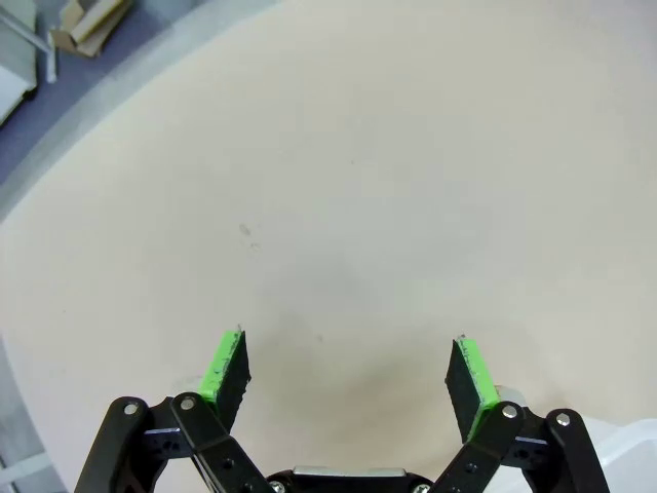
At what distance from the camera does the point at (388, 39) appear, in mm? The camera is separated from the point at (388, 39) by 254 mm.
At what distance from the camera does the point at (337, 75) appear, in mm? The camera is separated from the point at (337, 75) by 257 mm.
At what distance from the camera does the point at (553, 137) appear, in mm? The camera is separated from the point at (553, 137) by 230 mm.
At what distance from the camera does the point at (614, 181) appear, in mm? The camera is separated from the point at (614, 181) by 220 mm.
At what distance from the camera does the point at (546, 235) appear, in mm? The camera is separated from the point at (546, 235) by 225 mm.
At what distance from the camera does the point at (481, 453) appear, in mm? The camera is separated from the point at (481, 453) by 77 mm.
